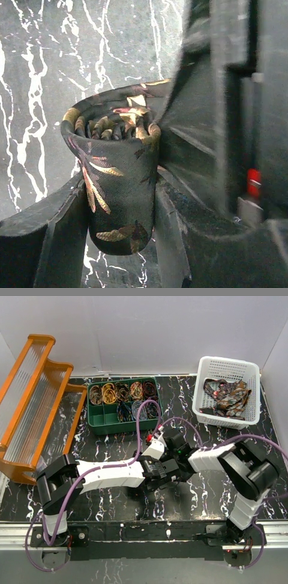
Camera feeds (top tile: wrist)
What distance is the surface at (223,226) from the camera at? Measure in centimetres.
It's about 7.4 centimetres away.
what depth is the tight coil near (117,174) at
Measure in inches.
It's 4.1 inches away.
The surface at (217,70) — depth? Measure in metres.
That's 0.072 metres.
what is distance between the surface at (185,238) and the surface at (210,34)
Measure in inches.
It's about 2.3 inches.
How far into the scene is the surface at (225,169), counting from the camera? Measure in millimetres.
It's about 78 millimetres away.
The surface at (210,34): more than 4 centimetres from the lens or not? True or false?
True
